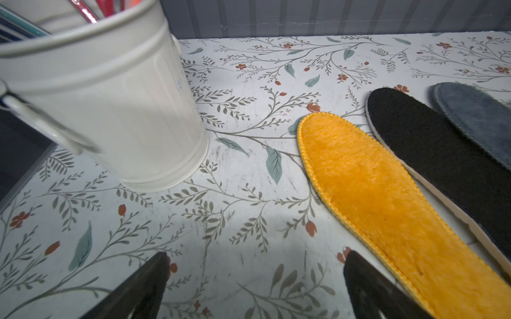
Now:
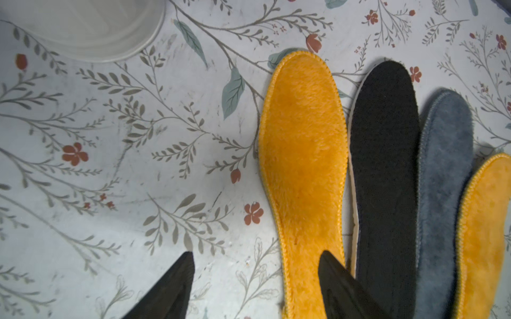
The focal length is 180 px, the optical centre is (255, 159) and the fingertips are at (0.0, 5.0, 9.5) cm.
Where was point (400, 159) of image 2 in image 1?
[451, 144]
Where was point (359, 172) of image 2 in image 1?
[423, 171]
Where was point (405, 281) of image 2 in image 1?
out of view
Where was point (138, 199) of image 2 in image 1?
[230, 293]
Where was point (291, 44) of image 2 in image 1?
[298, 115]
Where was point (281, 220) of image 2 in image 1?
[385, 252]
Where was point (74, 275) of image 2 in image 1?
out of view
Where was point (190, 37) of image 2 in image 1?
[230, 143]
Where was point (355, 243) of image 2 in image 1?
[493, 246]
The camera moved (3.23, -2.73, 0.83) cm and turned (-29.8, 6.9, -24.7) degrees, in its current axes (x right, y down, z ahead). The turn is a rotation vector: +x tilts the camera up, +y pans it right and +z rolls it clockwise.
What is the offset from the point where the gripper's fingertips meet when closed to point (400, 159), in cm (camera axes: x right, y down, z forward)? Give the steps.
In image 1: (451, 144)
Lens distortion: small
Without the rotation = (451, 144) rotated by (29.8, -6.9, 24.7) degrees = (427, 130)
Disparity in y = 130 - 159 = -29 px
Pixels from centre = 130 - 159 = -29 px
Depth = (focal length × move down - pixels from centre × move ahead) / disparity = (180 × (-2.73) - (-29) × 0.83) / (-29) = (-491.4 - (-24.07)) / (-29) = -467.33 / (-29) = 16.1 cm
Right of the camera = (x - centre x) × depth / focal length = (400 - 255) × 16.1 / 180 = 13.0 cm
Down from the camera = (y - centre y) × depth / focal length = (159 - 159) × 16.1 / 180 = 0.0 cm
From the fingertips = (right, down, depth) - fingertips = (13.0, 0.0, 16.1) - (0.0, 5.0, 9.5) = (13.0, -5.0, 6.6) cm
Between the fingers? no
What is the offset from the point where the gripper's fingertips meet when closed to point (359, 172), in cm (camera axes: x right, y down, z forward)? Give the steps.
In image 1: (423, 171)
Lens distortion: small
Without the rotation = (423, 171) rotated by (29.8, -6.9, 24.7) degrees = (388, 141)
Disparity in y = 141 - 172 = -31 px
Pixels from centre = 141 - 159 = -18 px
Depth = (focal length × move down - pixels from centre × move ahead) / disparity = (180 × (-2.73) - (-18) × 0.83) / (-31) = (-491.4 - (-14.94)) / (-31) = -476.46 / (-31) = 15.4 cm
Right of the camera = (x - centre x) × depth / focal length = (359 - 255) × 15.4 / 180 = 8.9 cm
Down from the camera = (y - centre y) × depth / focal length = (172 - 159) × 15.4 / 180 = 1.1 cm
From the fingertips = (right, down, depth) - fingertips = (8.9, 1.1, 15.4) - (0.0, 5.0, 9.5) = (8.9, -3.9, 5.9) cm
Between the fingers? no
